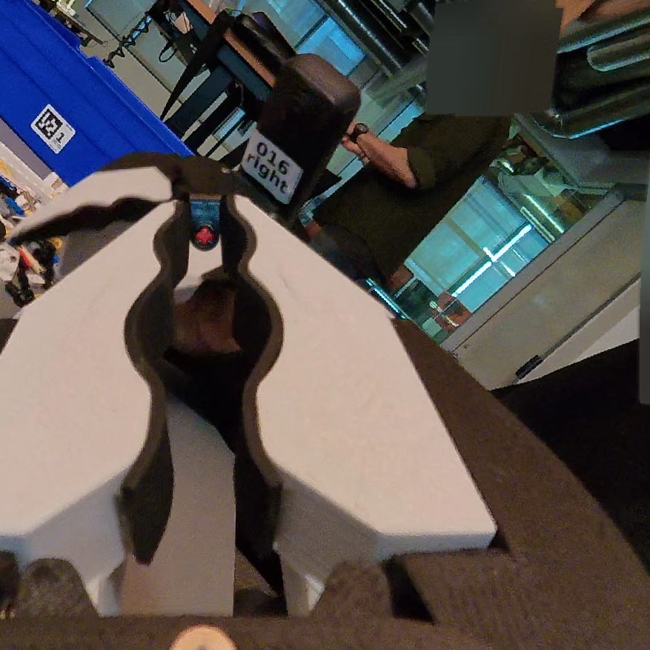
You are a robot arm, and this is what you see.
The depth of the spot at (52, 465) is 69 millimetres.
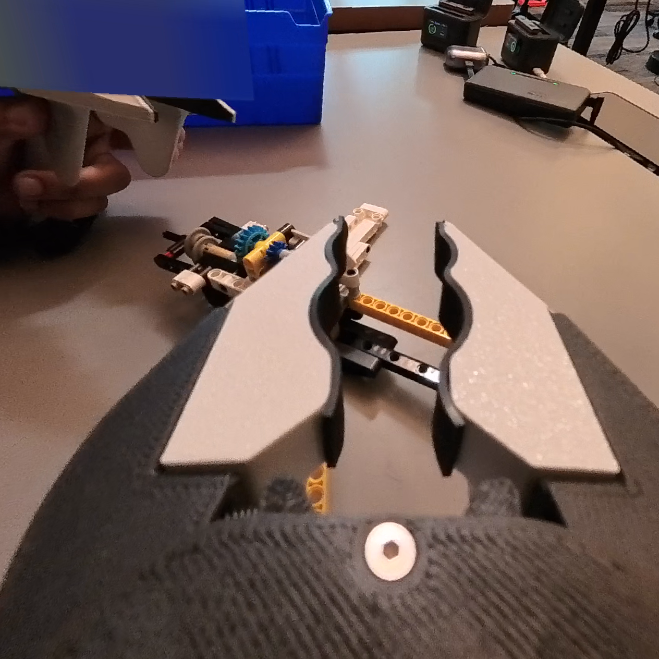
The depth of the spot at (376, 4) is 572 millimetres.
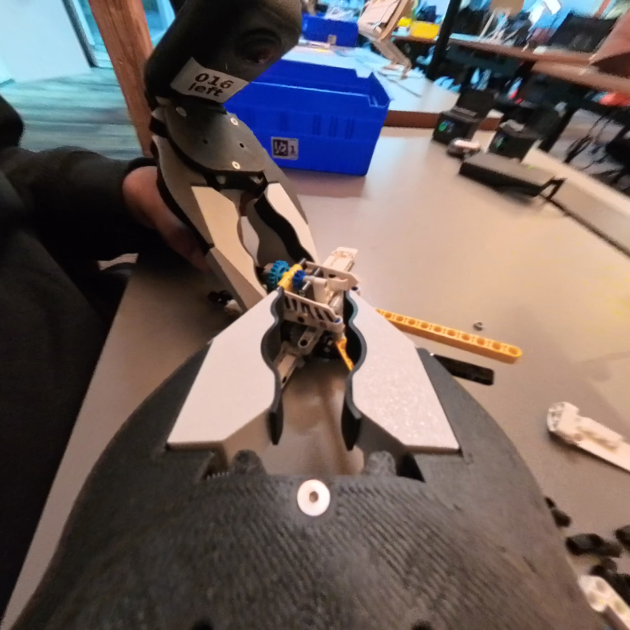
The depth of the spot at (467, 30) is 3365 millimetres.
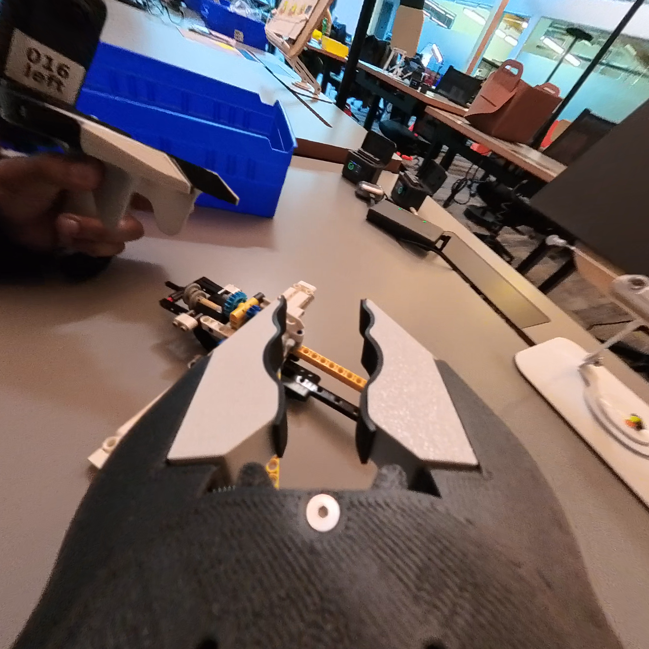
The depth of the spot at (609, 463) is 273 millimetres.
